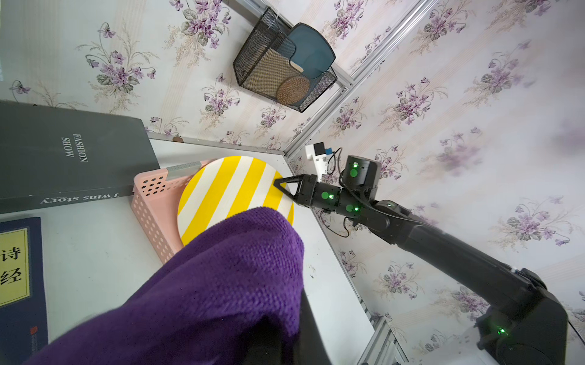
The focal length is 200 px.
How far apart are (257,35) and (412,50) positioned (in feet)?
1.86

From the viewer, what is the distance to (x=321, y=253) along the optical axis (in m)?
0.73

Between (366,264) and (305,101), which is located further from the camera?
(366,264)

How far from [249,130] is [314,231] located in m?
0.43

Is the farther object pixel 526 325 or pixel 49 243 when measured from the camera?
pixel 49 243

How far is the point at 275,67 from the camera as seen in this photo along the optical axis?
48.8 centimetres

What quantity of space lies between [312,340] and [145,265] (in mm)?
423

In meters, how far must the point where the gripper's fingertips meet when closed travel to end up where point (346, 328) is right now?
0.65

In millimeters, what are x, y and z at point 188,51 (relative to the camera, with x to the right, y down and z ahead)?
(-226, -273, 463)

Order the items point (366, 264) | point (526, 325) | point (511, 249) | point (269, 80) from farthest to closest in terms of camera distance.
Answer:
point (366, 264) > point (511, 249) > point (269, 80) > point (526, 325)

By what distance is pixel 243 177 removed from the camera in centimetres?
51.4

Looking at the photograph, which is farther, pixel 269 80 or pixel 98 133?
pixel 269 80

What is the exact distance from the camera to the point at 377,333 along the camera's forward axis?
68.2 cm

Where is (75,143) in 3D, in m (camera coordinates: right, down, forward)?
(-0.389, -0.062, 0.373)

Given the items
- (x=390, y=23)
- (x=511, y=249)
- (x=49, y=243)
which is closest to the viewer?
(x=49, y=243)

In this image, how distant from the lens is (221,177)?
0.49m

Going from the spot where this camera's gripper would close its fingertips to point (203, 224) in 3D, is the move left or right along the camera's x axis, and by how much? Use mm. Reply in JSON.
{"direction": "left", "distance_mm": 186}

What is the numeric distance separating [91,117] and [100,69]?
9.2 cm

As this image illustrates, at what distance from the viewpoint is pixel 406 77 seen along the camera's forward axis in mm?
714

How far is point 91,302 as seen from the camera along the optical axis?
12.06 inches

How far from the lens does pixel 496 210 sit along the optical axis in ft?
1.90

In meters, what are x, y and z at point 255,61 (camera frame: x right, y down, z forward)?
(-0.072, -0.242, 0.444)

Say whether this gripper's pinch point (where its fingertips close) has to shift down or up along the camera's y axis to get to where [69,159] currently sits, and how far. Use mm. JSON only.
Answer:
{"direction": "up", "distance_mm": 83}

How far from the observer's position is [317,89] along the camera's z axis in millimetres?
615

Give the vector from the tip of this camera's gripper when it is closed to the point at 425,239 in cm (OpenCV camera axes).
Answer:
(23.4, 4.5, 25.5)

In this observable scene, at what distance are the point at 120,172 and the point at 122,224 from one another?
0.310 feet

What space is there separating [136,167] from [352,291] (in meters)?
0.73
